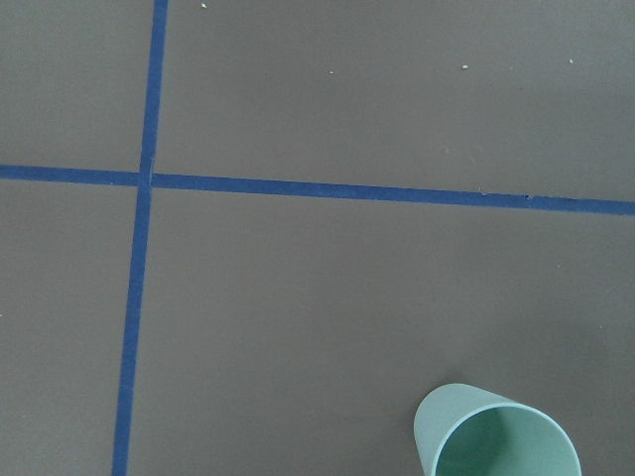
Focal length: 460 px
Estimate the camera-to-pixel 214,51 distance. 0.324 meters
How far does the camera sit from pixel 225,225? 0.317 meters
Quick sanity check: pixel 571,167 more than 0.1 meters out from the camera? yes
